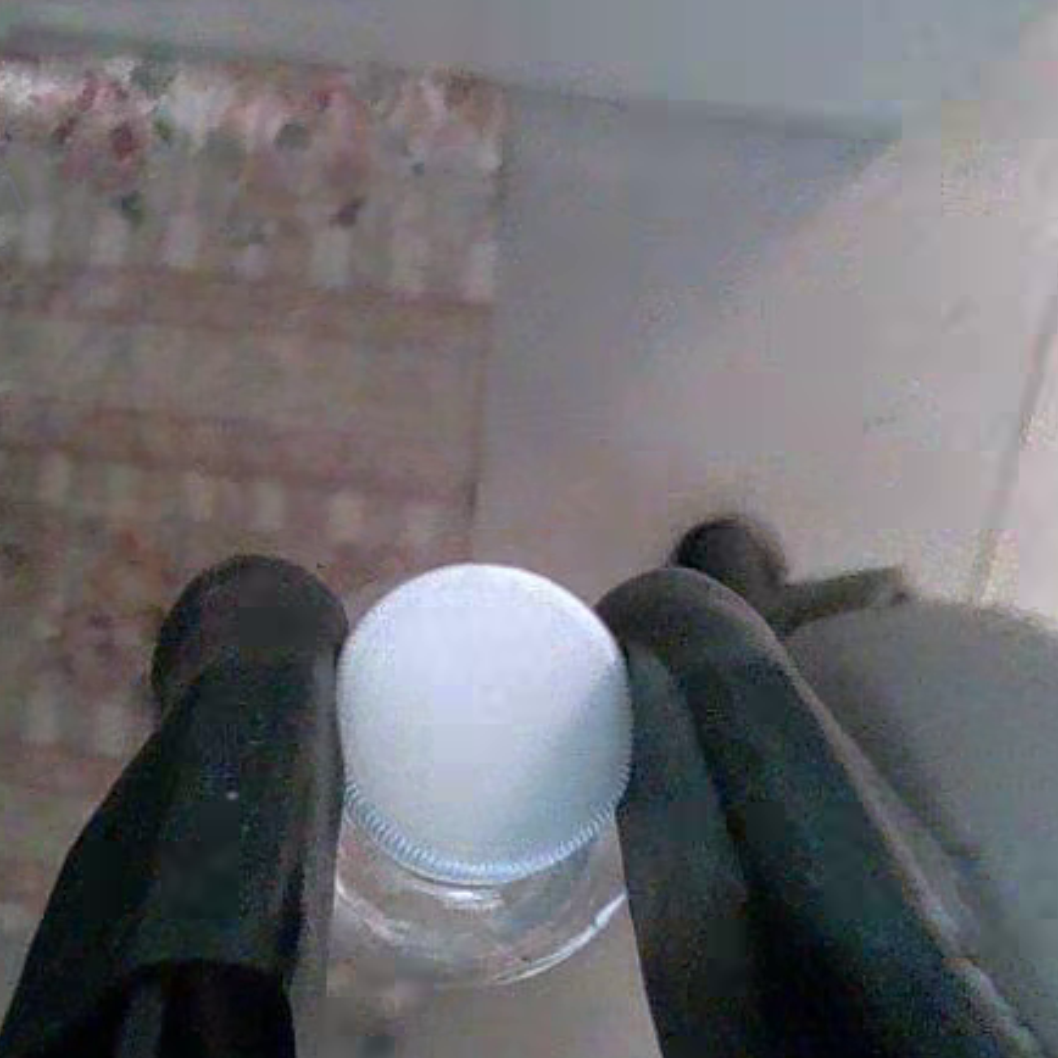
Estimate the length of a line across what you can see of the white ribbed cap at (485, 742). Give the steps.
True size ≈ 2.8 cm
Endpoints: (485, 566), (485, 881)
Size in the image = 881 - 566 = 315 px
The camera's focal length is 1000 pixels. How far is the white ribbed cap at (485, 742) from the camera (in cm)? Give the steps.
Depth = focal length × true size / size in the image = 1000 × 2.8 / 315 = 8.9 cm
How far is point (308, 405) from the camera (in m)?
0.660
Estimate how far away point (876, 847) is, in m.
0.061
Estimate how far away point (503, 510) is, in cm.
64.9
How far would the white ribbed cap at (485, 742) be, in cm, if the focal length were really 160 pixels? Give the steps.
Depth = focal length × true size / size in the image = 160 × 2.8 / 315 = 1.4 cm
